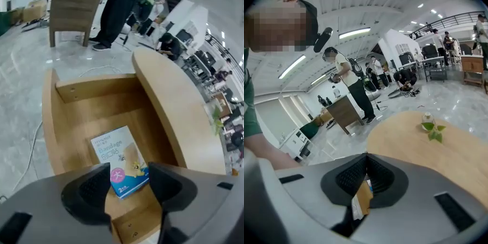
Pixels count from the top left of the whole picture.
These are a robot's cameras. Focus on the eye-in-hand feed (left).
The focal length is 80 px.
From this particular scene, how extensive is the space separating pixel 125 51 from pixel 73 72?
1.046m

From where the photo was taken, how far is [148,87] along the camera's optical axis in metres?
0.133

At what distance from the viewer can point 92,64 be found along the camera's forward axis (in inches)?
29.31

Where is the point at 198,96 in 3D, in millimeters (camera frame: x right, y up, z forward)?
(350, 120, 281)

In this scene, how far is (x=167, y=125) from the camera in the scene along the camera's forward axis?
11.7 centimetres

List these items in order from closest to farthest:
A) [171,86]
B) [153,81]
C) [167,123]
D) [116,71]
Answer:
[167,123] → [153,81] → [171,86] → [116,71]

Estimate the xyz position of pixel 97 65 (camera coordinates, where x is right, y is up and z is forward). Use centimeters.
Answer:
(-27.1, 59.7, 76.1)

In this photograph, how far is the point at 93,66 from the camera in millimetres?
739

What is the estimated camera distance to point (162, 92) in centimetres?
13.5

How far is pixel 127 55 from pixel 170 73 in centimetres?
128.1

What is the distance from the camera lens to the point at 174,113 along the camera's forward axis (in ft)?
0.420

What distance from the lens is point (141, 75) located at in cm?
14.0

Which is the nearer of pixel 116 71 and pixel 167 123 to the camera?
pixel 167 123

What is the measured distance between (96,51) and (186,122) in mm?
1242

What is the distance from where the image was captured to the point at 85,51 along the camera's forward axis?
0.774 meters

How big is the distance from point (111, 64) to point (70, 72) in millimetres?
475

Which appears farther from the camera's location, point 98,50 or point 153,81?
point 98,50
